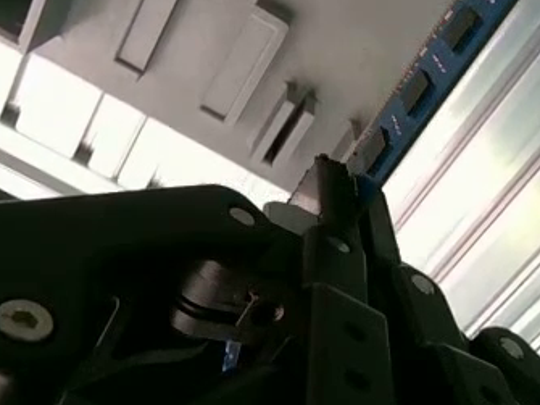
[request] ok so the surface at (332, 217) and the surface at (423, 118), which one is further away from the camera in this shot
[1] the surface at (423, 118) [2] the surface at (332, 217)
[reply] 1
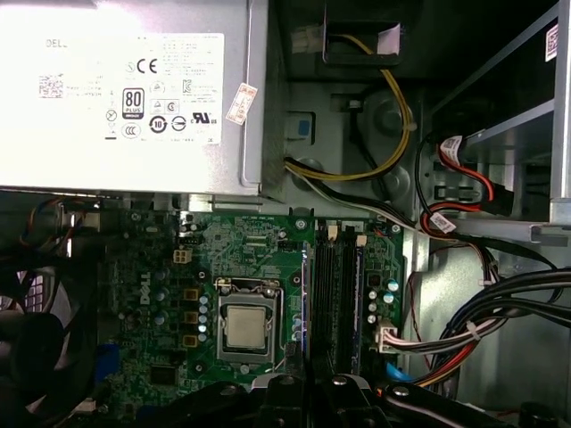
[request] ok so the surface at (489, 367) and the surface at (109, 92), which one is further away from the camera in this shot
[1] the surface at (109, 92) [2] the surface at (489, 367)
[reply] 2
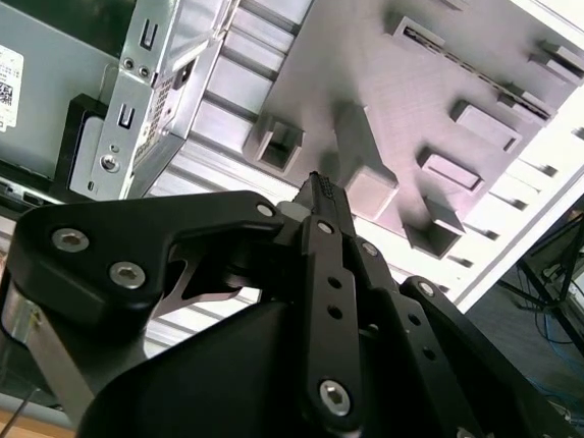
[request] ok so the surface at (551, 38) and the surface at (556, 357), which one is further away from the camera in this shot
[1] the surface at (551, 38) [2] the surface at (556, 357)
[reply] 2
